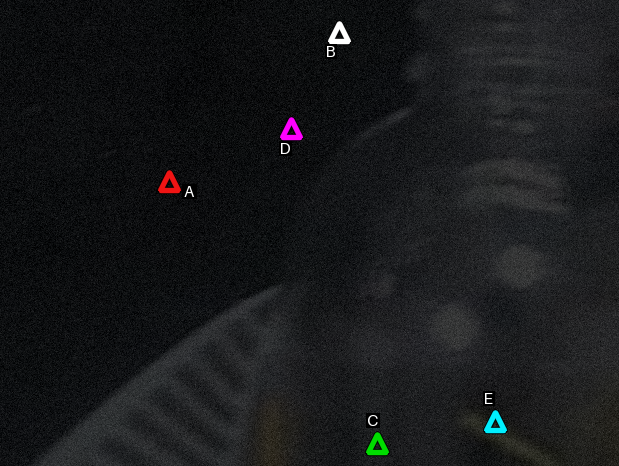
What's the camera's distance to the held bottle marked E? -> about 9.4cm
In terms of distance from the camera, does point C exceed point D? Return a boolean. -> false
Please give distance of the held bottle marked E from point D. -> about 6.9cm
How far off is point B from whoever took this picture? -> about 15.0cm
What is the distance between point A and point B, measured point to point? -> about 3.1cm
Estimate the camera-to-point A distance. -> about 15.5cm
